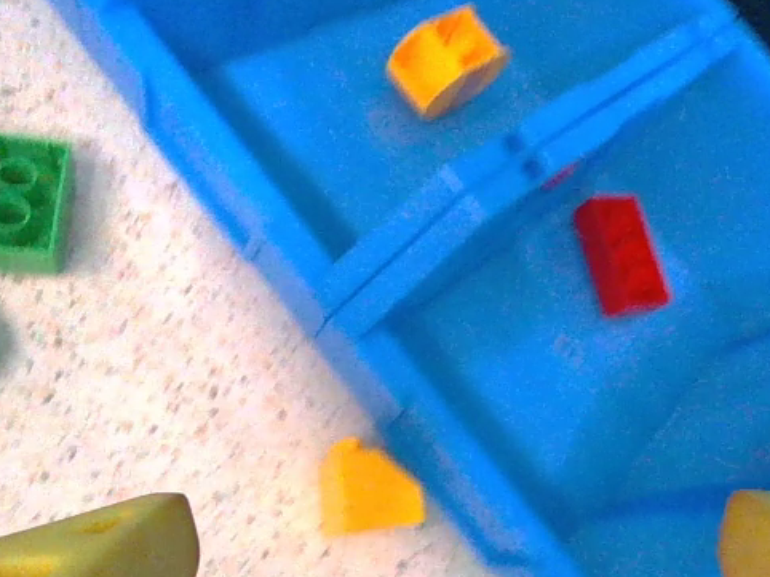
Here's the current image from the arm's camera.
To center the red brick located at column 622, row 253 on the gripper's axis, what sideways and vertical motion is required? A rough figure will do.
right: 0.09 meters and down: 0.06 meters
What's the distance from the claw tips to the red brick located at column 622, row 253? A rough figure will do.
0.26 meters
